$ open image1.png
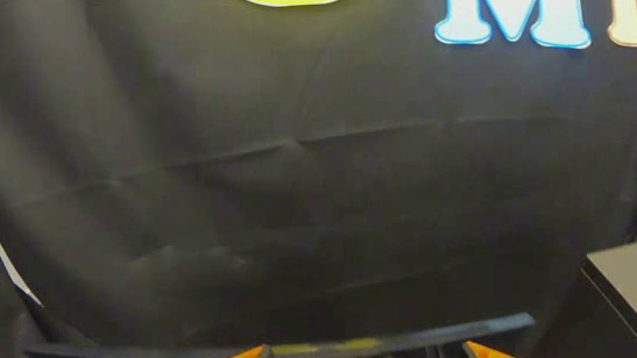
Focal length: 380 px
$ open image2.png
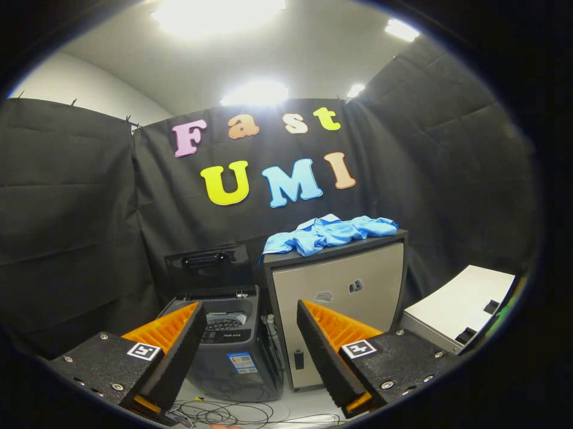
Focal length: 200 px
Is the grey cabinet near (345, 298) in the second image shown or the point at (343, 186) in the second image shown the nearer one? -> Looks like the grey cabinet near (345, 298) in the second image shown.
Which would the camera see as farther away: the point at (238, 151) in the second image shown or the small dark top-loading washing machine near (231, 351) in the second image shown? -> The more distant is the point at (238, 151) in the second image shown.
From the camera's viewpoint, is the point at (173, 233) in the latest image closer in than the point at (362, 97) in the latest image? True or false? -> True
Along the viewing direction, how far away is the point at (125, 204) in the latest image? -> About 91.4 centimeters.
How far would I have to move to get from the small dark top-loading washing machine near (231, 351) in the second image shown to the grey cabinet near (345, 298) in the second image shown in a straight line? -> Looks like 38.1 centimeters.
